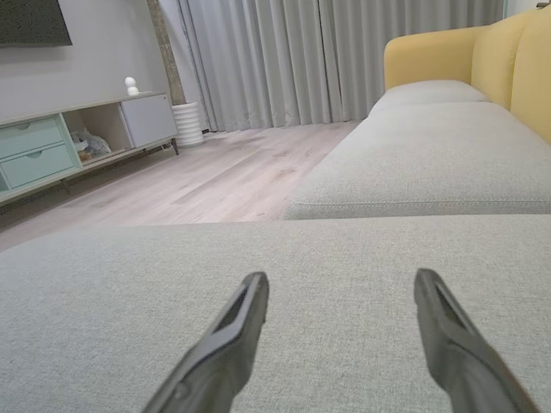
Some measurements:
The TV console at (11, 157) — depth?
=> The depth is 2.013 m.
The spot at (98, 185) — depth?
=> The depth is 2.583 m.
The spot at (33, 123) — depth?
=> The depth is 2.124 m.
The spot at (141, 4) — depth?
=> The depth is 3.352 m.
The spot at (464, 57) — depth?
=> The depth is 2.303 m.
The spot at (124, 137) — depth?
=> The depth is 2.736 m.
